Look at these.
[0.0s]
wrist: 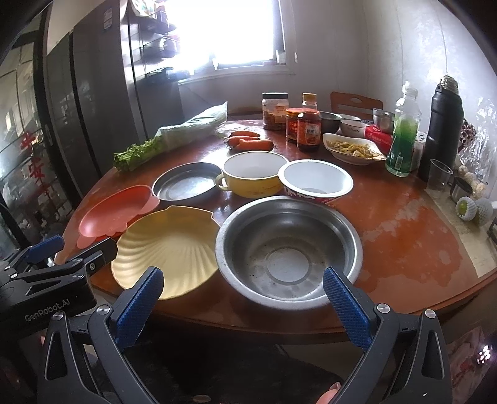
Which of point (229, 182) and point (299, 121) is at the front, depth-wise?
point (229, 182)
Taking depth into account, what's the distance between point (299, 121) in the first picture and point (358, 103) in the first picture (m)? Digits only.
1.043
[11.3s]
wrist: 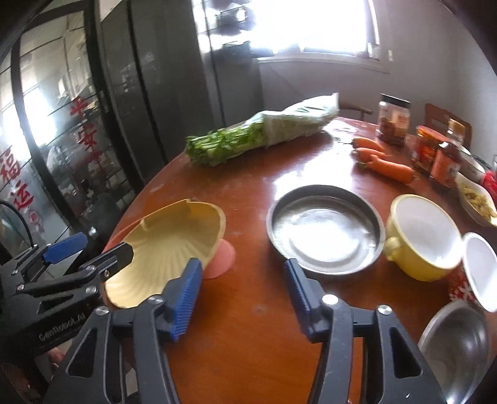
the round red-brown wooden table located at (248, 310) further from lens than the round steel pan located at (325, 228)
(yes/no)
No
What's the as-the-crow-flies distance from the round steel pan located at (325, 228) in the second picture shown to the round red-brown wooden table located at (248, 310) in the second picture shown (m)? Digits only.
0.134
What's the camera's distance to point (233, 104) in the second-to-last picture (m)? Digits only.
1.342
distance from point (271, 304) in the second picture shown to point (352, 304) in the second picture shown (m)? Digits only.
0.079
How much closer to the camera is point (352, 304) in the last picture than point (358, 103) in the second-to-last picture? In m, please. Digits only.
0.873
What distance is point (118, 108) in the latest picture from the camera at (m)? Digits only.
1.091
